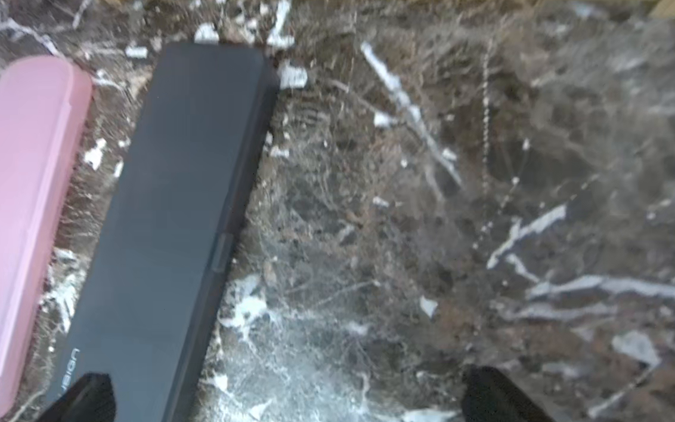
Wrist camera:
How much farther from the viewer is pixel [274, 182] than pixel [584, 252]?
[a] 3.2 cm [b] 2.1 cm
[a]
How far does the camera sit from pixel [357, 2]?
[a] 10.9 cm [b] 21.8 cm [c] 43.6 cm
[b]
I want the depth gap: how far behind pixel [597, 399] is pixel [383, 91]?
[a] 3.5 cm [b] 7.0 cm
[a]
